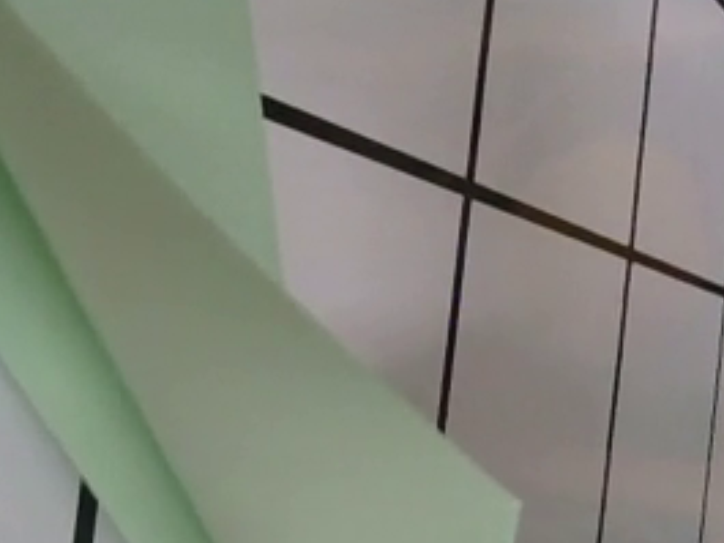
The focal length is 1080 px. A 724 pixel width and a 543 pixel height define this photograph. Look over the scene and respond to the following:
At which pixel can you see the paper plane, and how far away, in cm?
[189,304], 12.8 cm

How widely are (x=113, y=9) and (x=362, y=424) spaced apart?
0.240 feet

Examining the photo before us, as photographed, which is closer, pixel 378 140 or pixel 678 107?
pixel 378 140

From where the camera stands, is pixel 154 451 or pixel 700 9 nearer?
pixel 154 451

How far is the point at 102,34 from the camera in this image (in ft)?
0.519

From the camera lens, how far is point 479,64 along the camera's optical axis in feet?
0.811

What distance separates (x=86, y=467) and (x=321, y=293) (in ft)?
0.201

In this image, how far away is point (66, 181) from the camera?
0.126 meters

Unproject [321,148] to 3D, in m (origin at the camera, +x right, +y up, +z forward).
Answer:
(-0.008, 0.023, 0.201)

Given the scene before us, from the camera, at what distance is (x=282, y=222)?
0.634ft

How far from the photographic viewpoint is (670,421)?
36.5 cm

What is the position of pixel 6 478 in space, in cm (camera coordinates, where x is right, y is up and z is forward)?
(-4.9, -2.9, 14.8)

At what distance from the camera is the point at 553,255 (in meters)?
0.284

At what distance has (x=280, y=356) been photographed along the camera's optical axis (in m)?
0.128

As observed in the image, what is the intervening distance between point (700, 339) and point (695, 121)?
79 millimetres

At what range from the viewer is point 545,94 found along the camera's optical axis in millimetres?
274

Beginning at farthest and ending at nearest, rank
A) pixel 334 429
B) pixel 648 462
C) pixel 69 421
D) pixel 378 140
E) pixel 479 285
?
1. pixel 648 462
2. pixel 479 285
3. pixel 378 140
4. pixel 69 421
5. pixel 334 429

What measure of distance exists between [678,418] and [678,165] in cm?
8.8
